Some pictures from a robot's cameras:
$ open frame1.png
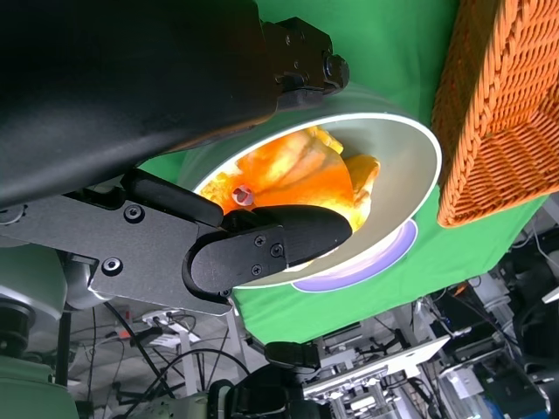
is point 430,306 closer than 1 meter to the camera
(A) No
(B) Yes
A

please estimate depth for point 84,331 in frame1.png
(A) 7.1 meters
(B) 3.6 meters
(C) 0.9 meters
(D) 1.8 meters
D

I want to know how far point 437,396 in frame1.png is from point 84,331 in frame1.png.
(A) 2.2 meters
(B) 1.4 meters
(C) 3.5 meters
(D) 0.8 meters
C

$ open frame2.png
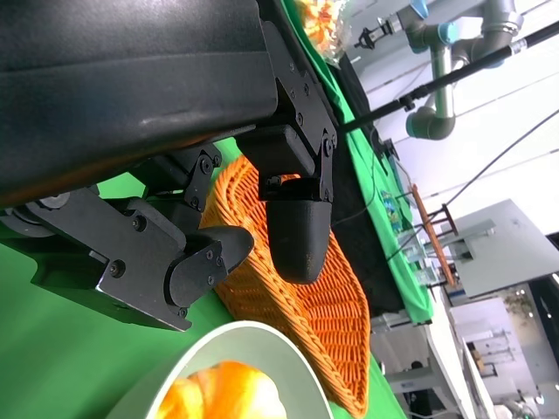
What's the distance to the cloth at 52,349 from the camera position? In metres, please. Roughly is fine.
0.2 meters

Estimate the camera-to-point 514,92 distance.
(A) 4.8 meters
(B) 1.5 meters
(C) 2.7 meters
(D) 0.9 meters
B

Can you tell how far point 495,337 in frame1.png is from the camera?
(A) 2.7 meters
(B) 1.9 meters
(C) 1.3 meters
A

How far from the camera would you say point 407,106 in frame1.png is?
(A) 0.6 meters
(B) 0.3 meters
B

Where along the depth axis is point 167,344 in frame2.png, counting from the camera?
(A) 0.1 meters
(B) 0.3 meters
B

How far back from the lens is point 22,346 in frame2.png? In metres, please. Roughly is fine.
0.2 meters

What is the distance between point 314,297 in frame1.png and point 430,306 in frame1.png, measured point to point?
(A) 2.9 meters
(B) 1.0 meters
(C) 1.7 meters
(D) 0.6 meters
A

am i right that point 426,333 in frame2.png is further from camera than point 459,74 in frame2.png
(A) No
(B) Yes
B

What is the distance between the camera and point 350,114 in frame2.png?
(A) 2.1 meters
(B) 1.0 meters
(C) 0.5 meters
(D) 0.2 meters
B

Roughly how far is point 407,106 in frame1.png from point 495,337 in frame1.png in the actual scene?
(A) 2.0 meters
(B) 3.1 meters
B

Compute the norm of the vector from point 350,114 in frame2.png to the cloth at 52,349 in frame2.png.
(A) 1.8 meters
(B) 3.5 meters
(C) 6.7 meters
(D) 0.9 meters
D

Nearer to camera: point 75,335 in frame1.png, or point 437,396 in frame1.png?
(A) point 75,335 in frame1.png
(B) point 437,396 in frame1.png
A

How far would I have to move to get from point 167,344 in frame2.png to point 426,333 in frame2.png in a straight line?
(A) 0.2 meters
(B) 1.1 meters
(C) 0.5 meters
B

